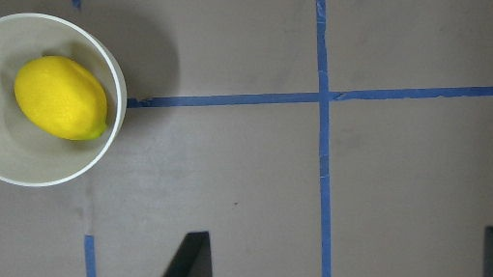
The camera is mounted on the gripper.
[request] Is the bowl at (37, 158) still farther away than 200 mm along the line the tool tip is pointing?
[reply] Yes
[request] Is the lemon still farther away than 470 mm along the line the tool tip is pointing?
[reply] No
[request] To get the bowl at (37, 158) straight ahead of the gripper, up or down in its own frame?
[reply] For pointing at the bowl at (37, 158), the required vertical shift in gripper coordinates is down.
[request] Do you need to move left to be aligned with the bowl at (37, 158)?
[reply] Yes
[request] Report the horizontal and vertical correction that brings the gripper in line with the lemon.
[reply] Shift it 235 mm to the left and 13 mm up.
